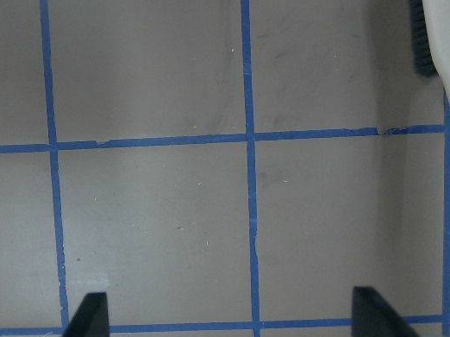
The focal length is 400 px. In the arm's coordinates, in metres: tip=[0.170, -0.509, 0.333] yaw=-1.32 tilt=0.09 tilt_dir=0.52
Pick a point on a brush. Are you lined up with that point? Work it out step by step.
Brush: pixel (437, 24)
Spot straight below the gripper: (216, 197)
Gap right in the picture ≈ 0.235 m
Gap up in the picture ≈ 0.187 m
Picture right, in the arm's axes = (cos(yaw), sin(yaw)) = (cos(-1.32), sin(-1.32)) = (0.248, -0.969)
Picture up, in the arm's axes = (-sin(yaw), cos(yaw)) = (0.969, 0.248)
Move = gap right × picture right + gap up × picture up = 0.235 × (0.248, -0.969) + 0.187 × (0.969, 0.248) = (0.239, -0.181) m
Target = tip + move = (0.170, -0.509) + (0.239, -0.181) = (0.409, -0.690) m
Length of the move = √(0.239² + (-0.181)²) = 0.300 m
Lined up (within 0.02 m)? 0.300 ≥ 0.02, so no
